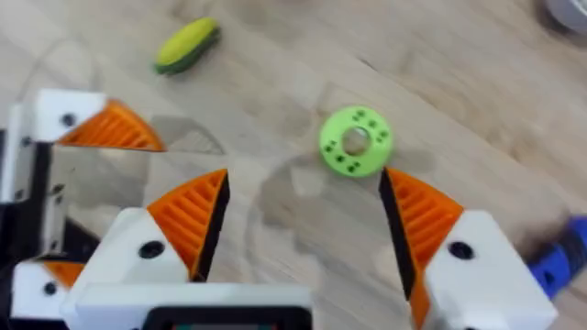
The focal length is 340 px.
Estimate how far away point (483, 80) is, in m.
0.43
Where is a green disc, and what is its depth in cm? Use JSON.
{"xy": [356, 140], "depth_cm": 42.7}
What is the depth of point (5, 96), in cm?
43.9
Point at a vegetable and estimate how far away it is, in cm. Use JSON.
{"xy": [186, 46], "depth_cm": 40.3}
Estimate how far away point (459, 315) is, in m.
0.09
